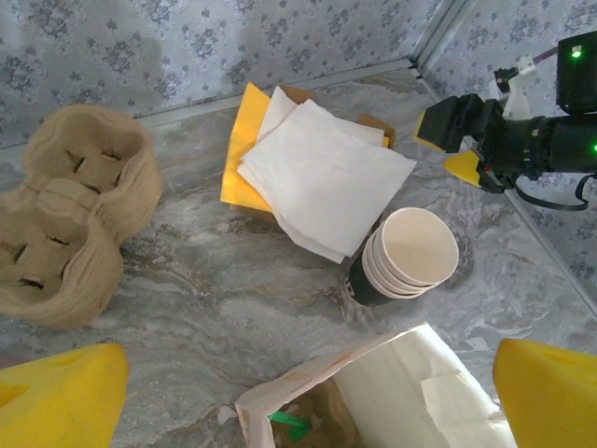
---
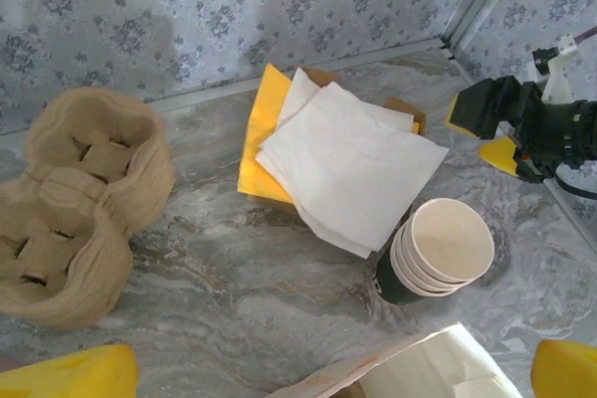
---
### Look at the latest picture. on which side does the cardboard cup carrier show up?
Left.

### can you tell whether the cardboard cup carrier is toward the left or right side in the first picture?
Left.

